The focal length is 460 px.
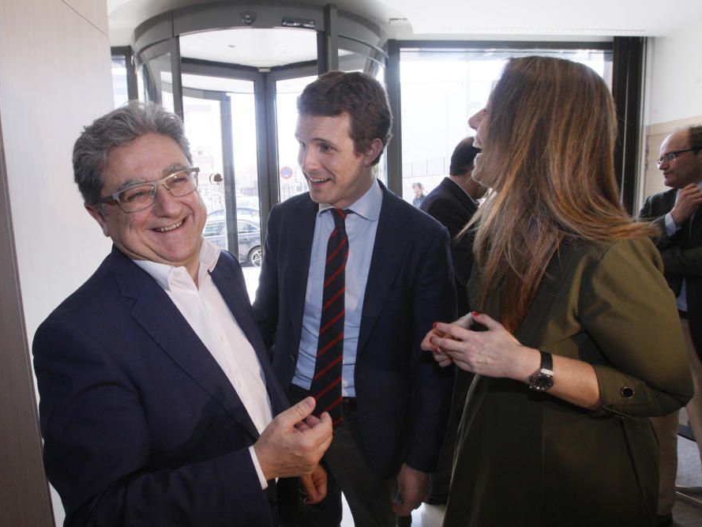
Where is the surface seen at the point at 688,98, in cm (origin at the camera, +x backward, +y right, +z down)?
(-547, 389, -191)

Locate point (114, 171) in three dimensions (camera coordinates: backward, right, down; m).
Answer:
(-1.05, -0.55, -0.21)

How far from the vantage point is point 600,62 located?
6084mm

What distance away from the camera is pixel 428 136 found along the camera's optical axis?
558cm

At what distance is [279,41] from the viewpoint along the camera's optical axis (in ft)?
14.3

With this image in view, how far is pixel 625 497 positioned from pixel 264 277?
4.46 ft

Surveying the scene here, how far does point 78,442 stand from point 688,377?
1.34 m

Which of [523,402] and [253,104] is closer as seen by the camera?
[523,402]

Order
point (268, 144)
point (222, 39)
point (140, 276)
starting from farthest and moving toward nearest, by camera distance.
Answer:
point (268, 144)
point (222, 39)
point (140, 276)

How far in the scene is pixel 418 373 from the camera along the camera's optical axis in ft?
5.32

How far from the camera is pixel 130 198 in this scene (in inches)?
42.1

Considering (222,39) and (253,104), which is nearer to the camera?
(222,39)

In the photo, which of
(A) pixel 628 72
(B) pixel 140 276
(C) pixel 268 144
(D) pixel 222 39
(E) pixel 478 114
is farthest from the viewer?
(A) pixel 628 72

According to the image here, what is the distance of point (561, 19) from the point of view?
506cm

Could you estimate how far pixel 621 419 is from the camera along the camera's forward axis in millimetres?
1177

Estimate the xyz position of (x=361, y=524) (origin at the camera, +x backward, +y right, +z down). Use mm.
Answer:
(-1722, 37, 971)

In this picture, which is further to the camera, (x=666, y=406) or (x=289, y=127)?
(x=289, y=127)

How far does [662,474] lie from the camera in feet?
8.33

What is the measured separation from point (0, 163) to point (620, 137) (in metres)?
6.79

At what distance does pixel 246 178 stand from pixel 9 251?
12.3ft

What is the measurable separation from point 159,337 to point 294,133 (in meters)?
1.06

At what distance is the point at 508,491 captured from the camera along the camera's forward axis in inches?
47.7

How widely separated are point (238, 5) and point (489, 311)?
3779 mm
